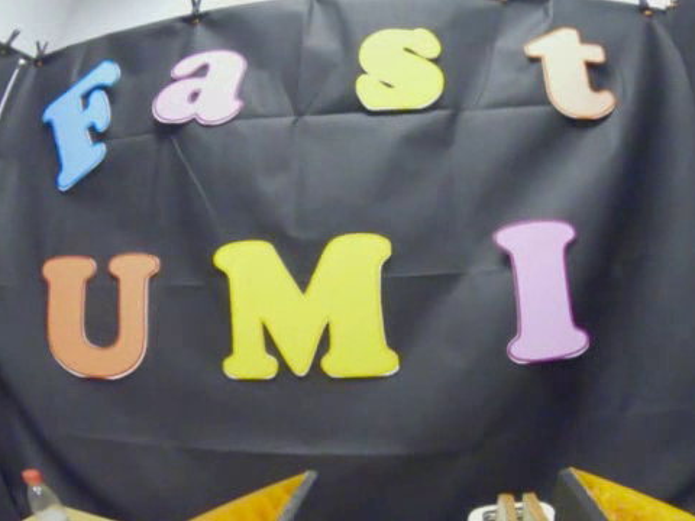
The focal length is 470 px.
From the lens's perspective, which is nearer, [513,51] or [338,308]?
[338,308]

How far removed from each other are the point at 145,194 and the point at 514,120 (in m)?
0.80

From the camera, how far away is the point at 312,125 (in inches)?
37.05

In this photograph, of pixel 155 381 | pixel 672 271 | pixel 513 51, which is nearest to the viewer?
pixel 672 271

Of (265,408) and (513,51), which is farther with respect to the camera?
(513,51)

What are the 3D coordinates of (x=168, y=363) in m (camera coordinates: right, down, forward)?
(-0.365, 0.226, 0.860)

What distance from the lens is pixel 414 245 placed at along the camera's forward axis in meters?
0.88

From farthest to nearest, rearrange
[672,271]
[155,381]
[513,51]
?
[513,51]
[155,381]
[672,271]

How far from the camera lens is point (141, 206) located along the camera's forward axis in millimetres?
918

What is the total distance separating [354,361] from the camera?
32.92 inches

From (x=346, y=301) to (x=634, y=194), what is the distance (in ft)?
2.06

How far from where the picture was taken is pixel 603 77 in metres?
0.88

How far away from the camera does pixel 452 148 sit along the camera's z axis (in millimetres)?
914

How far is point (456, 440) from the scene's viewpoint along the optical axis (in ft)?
2.55

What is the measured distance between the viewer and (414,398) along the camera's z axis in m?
0.81

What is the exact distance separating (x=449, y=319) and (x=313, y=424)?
341mm

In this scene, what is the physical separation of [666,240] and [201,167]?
3.139 ft

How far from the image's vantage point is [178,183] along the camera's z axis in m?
0.93

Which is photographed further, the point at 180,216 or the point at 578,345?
the point at 180,216

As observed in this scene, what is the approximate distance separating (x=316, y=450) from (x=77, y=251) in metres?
0.69

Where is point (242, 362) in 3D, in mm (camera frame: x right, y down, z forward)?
(-206, 217, 855)

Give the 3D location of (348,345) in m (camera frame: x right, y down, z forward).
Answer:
(-0.002, 0.176, 0.843)

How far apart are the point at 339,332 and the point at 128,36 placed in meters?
1.02
